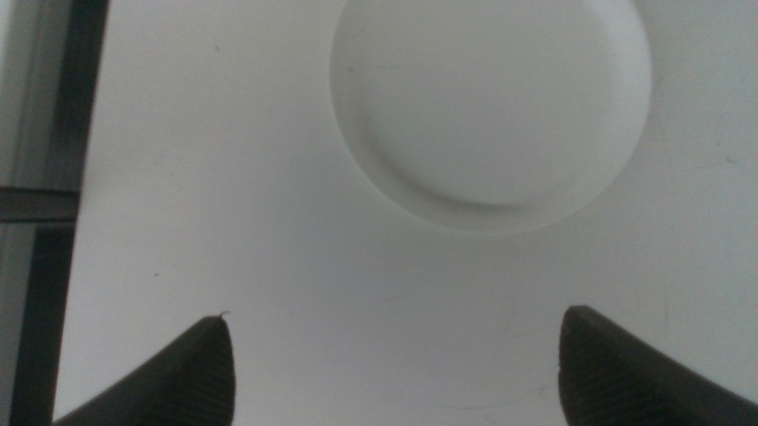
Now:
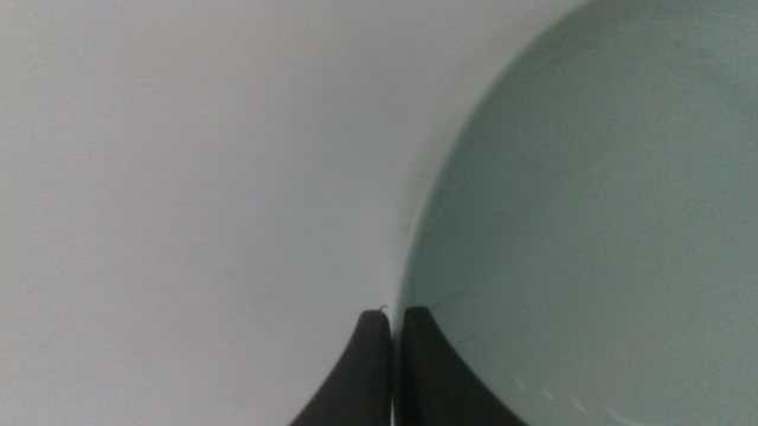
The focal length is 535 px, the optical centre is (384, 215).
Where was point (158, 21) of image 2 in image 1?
out of view
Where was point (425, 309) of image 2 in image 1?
on the gripper
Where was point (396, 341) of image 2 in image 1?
on the gripper
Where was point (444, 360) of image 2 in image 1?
on the gripper
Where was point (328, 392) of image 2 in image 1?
on the gripper
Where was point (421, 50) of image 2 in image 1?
out of view
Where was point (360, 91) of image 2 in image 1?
out of view
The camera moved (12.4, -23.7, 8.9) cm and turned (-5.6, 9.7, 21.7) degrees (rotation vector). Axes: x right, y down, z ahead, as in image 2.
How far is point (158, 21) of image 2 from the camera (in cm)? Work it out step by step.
Match in image 1: out of view, so can't triangulate
Estimated depth ≈ 22.5 cm
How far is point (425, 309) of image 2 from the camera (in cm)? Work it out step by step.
Match in image 1: it moves with the camera, so can't triangulate
Estimated depth ≈ 11.4 cm
